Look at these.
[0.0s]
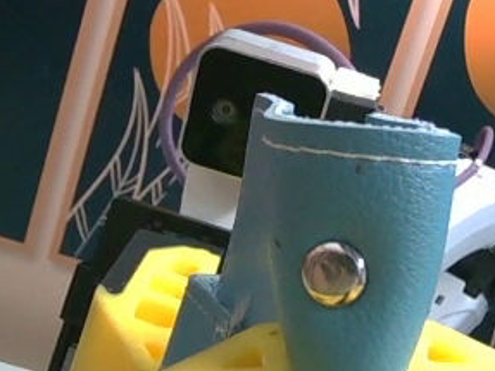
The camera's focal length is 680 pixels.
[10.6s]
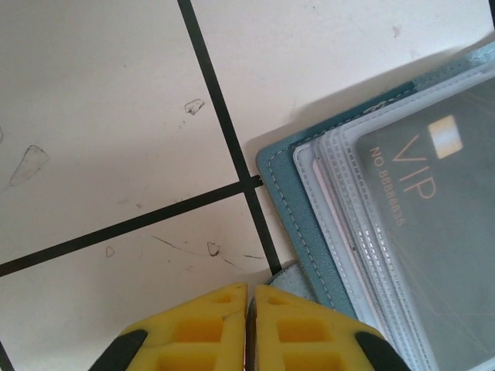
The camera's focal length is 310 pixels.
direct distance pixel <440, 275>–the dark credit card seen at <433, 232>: 1.5 centimetres
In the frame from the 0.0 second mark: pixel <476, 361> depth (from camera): 7.9 centimetres
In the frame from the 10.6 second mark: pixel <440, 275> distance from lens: 10.2 centimetres
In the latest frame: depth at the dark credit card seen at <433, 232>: 10.1 centimetres
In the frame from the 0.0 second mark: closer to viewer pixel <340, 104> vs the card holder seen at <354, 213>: The card holder seen at <354, 213>
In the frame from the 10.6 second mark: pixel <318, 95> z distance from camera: 10.3 centimetres
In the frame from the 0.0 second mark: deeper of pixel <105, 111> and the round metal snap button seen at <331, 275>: Pixel <105, 111>
